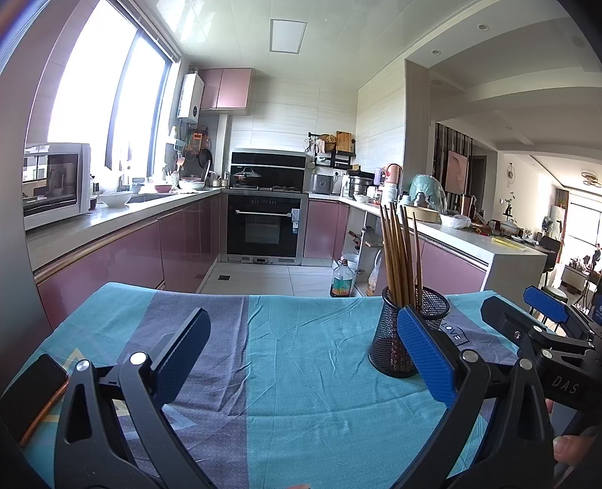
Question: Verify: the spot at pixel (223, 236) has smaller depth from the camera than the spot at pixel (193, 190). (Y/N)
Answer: N.

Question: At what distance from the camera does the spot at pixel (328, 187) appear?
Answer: Around 2.41 m.

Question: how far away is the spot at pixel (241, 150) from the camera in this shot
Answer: Around 2.48 m.

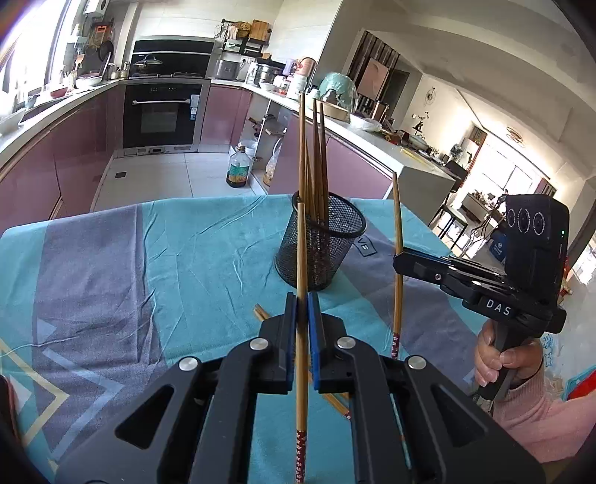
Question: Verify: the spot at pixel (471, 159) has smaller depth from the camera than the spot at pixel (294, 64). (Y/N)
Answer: N.

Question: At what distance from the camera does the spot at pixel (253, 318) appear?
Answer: Around 0.22 m.

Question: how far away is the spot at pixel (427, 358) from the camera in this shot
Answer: Around 0.24 m.

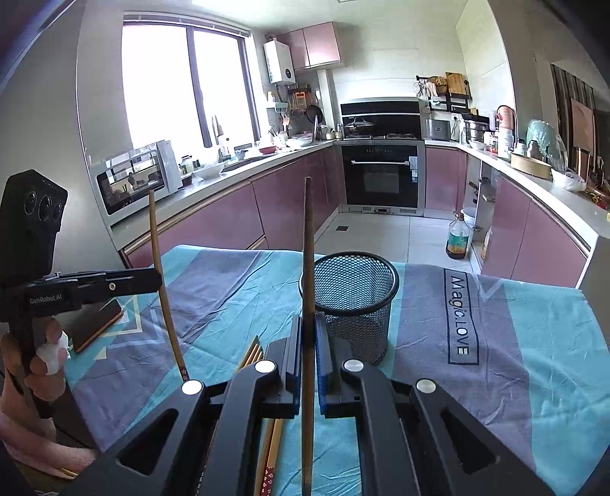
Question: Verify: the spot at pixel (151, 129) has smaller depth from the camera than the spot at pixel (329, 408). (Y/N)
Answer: N.

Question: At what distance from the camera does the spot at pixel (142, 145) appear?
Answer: Around 1.04 m.

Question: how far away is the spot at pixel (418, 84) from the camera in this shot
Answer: Around 1.74 m.

